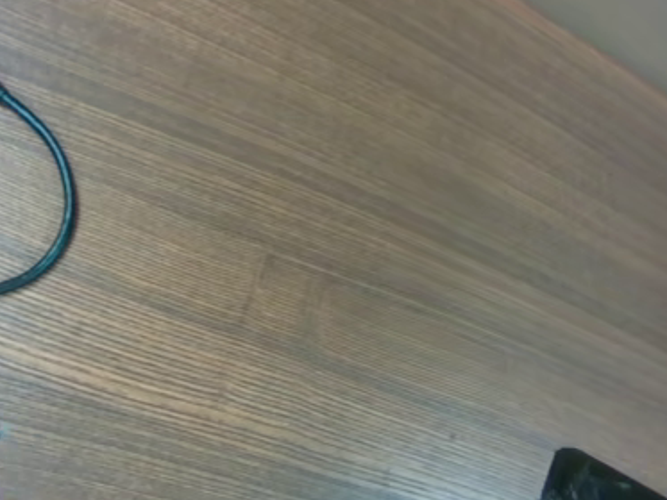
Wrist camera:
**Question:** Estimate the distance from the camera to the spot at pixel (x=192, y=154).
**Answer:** 311 mm

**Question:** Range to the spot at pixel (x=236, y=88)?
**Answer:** 335 mm

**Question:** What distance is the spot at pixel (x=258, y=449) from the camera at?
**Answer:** 285 mm

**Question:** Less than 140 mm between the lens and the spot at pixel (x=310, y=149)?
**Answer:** no

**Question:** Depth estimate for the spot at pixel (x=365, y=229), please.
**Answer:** 351 mm

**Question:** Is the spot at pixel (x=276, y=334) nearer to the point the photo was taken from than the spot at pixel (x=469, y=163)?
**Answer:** yes

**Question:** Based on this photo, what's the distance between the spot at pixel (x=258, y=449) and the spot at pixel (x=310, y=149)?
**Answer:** 173 mm

